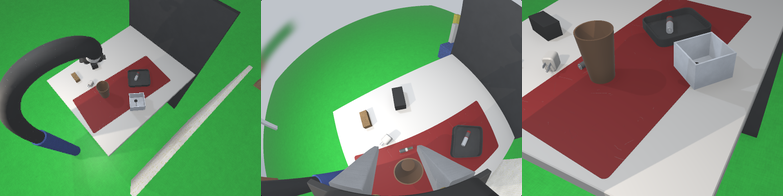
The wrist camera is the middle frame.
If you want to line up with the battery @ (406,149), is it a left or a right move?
Right.
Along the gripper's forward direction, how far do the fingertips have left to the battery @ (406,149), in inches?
8 in.
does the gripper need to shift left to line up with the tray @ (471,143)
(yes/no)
No.
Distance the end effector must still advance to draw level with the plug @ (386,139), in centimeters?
22 cm.
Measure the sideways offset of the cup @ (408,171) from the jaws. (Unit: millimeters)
Right by 55 mm.
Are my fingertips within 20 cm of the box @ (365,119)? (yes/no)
No.
